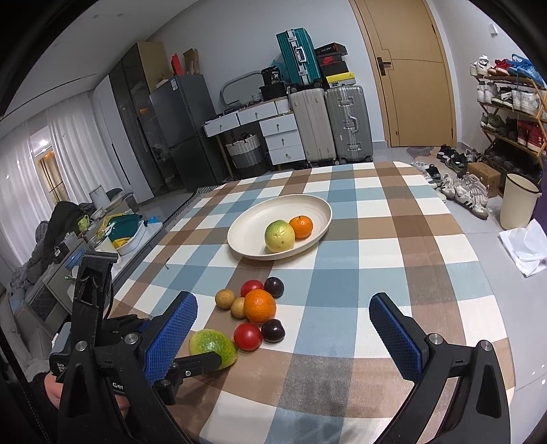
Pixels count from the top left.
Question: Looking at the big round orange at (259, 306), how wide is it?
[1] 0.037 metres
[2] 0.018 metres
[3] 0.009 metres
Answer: 1

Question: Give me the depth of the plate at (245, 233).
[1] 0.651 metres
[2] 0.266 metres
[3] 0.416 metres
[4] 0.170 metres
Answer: 3

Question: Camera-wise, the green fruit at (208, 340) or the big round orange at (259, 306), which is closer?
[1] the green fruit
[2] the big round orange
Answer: 1

